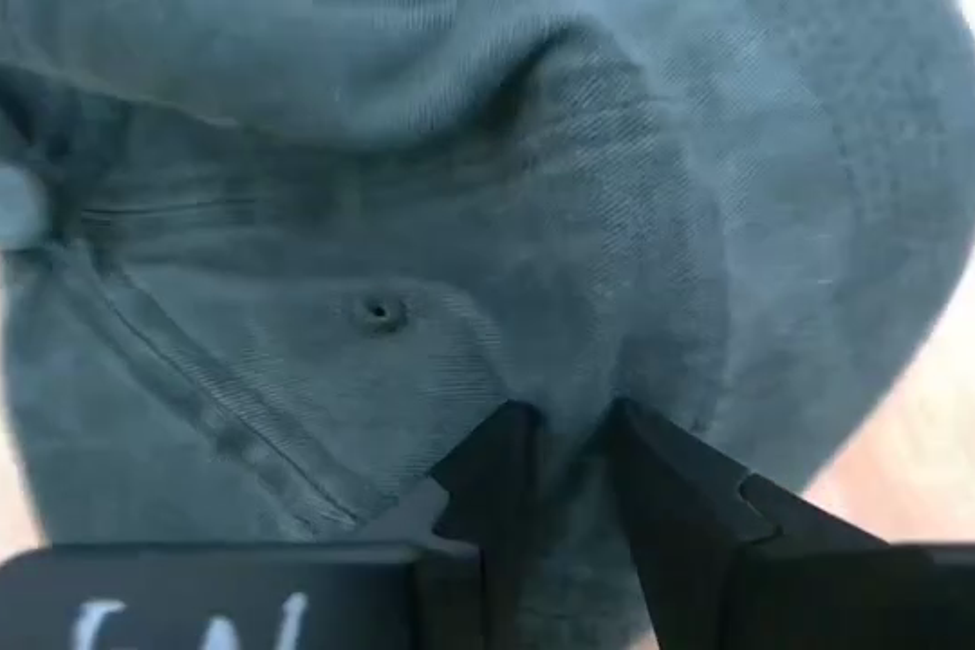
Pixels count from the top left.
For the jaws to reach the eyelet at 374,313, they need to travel 3.7 cm left, 2.1 cm up and 0.8 cm forward.
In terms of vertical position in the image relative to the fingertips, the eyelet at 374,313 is further up.
